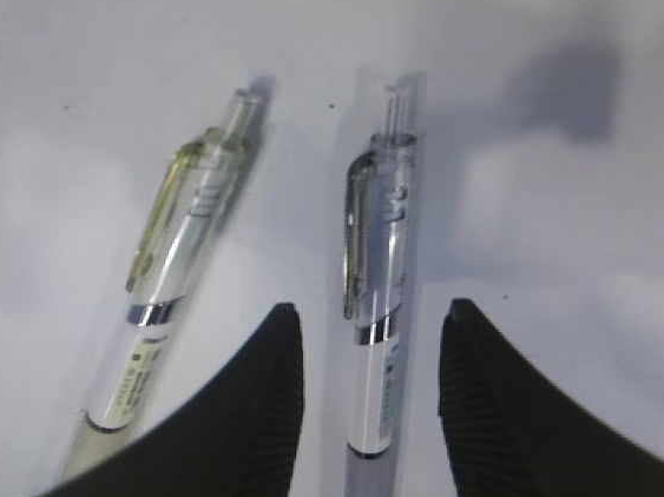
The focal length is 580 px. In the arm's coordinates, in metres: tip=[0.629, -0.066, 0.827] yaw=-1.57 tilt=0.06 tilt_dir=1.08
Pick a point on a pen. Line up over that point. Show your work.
Pen: pixel (379, 194)
Where the gripper would land: (369, 270)
Offset right in the picture ≈ 0.002 m
Offset up in the picture ≈ 0.019 m
Picture right, in the arm's axes = (cos(yaw), sin(yaw)) = (cos(-1.57), sin(-1.57)) = (0.001, -1.000)
Picture up, in the arm's axes = (-sin(yaw), cos(yaw)) = (1.000, 0.001)
Move = offset right × picture right + offset up × picture up = 0.002 × (0.001, -1.000) + 0.019 × (1.000, 0.001) = (0.019, -0.002) m
New position = tip + move = (0.629, -0.066) + (0.019, -0.002) = (0.648, -0.068) m
Length of the move = √(0.019² + (-0.002)²) = 0.019 m
Lined up before moving (within 0.02 m)? 0.019 < 0.02, so yes
